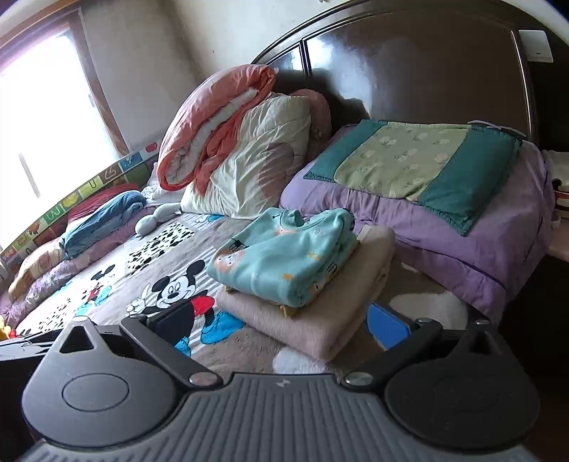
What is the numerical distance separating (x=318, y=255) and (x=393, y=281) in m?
0.129

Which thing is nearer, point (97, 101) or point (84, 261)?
point (84, 261)

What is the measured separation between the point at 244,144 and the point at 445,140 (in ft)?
1.994

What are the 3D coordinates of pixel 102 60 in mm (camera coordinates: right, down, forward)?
(-1284, -1291, 1246)

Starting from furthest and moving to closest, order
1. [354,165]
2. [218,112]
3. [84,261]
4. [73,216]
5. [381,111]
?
[73,216], [84,261], [218,112], [381,111], [354,165]

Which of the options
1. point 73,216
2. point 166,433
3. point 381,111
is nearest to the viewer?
point 166,433

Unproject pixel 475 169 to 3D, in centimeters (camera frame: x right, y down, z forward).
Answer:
(31.4, -11.5, 33.6)

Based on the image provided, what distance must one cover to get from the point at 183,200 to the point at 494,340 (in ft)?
3.791

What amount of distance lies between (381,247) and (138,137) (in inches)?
72.08

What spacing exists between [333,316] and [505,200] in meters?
0.326

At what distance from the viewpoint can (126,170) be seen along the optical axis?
61.26 inches

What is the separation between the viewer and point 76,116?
1.349 metres

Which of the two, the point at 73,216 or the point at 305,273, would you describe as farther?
the point at 73,216

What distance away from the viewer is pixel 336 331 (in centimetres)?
28.9

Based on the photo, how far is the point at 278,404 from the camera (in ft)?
0.159

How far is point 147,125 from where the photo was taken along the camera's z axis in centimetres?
159.0

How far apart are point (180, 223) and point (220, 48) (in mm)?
1146

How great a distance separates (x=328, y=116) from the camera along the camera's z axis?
795 mm

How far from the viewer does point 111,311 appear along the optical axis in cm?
60.6

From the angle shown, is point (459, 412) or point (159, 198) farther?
point (159, 198)

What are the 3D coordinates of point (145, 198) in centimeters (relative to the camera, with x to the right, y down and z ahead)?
(-76.6, -23.9, 135.5)

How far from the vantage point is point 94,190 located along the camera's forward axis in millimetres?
1456

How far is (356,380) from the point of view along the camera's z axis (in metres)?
0.056
